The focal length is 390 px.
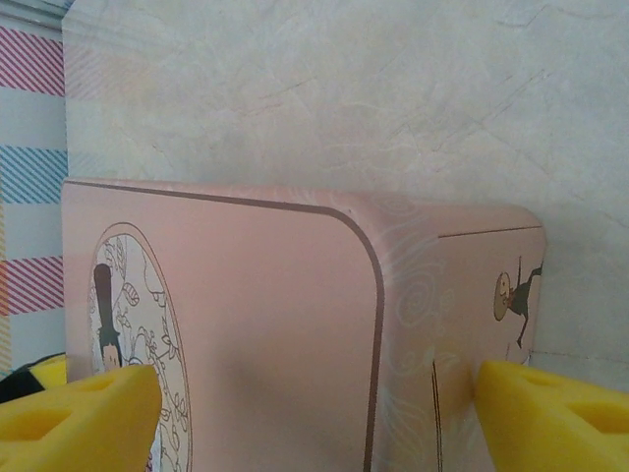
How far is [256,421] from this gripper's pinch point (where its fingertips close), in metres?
0.02

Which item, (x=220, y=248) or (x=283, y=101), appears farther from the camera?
(x=283, y=101)

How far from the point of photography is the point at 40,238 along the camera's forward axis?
620mm

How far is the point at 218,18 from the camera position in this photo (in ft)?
0.82

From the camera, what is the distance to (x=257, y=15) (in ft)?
0.72

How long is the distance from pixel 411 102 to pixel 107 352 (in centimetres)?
17.1

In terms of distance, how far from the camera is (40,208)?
2.026 feet

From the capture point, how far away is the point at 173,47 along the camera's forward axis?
30.0cm

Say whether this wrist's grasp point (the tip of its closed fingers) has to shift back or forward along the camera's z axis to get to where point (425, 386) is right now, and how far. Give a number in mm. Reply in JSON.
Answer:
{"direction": "back", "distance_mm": 23}

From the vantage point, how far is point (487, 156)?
0.13 m

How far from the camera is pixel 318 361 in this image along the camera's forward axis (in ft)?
0.24

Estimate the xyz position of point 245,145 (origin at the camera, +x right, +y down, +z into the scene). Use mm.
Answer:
(-40, -57, 237)

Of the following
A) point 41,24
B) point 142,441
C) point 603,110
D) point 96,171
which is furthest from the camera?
point 41,24

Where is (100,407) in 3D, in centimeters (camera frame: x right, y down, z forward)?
(-3.9, 3.2, 7.1)

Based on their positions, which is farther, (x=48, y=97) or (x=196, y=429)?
(x=48, y=97)

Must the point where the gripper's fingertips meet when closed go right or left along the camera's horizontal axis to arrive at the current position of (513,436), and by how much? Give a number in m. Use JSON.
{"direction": "right", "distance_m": 0.040}

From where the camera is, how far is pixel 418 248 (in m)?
0.07

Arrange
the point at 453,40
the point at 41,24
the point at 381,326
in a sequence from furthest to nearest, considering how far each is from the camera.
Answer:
the point at 41,24 > the point at 453,40 > the point at 381,326

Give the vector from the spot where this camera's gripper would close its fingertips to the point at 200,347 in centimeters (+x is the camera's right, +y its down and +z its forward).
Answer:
(-3.2, -0.5, 1.3)

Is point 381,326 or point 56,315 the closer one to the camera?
point 381,326

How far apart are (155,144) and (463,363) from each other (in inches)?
12.60

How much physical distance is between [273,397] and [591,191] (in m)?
0.10

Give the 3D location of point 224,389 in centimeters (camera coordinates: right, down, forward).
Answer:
(-2.2, 3.9, 9.8)

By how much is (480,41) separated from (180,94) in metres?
0.23

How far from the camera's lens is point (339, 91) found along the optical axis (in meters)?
0.18

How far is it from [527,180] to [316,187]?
96 mm
